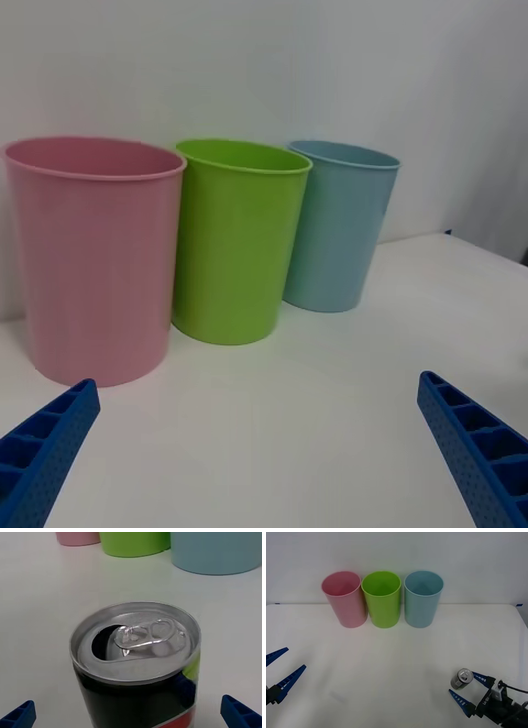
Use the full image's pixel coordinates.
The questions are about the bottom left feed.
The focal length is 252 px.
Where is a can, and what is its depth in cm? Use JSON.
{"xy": [138, 709], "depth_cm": 8.7}
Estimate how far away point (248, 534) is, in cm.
34.0
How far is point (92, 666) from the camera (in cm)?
8.9
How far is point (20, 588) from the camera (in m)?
0.41
